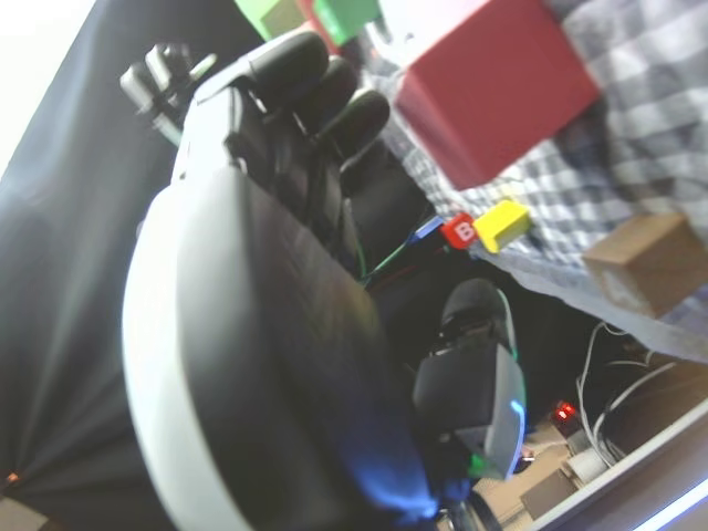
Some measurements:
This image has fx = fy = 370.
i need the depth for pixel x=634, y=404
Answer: 53.0 cm.
